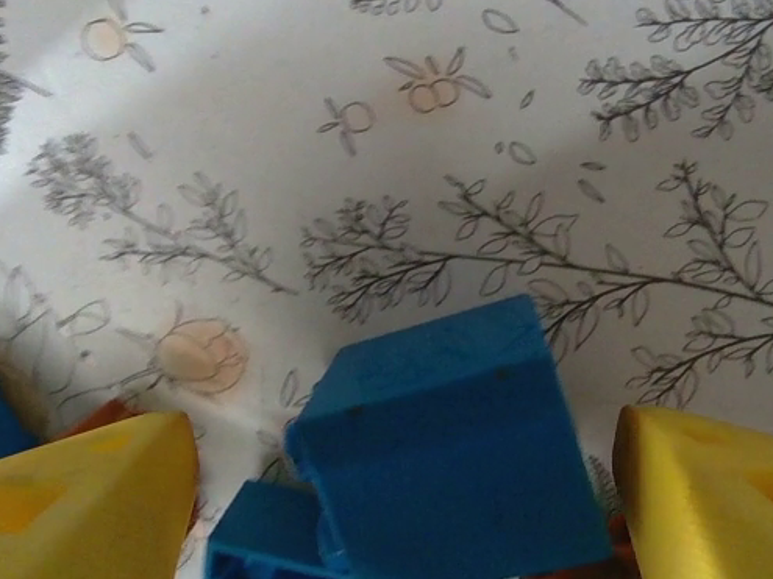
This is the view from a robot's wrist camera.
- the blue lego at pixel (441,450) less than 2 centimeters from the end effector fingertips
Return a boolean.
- true
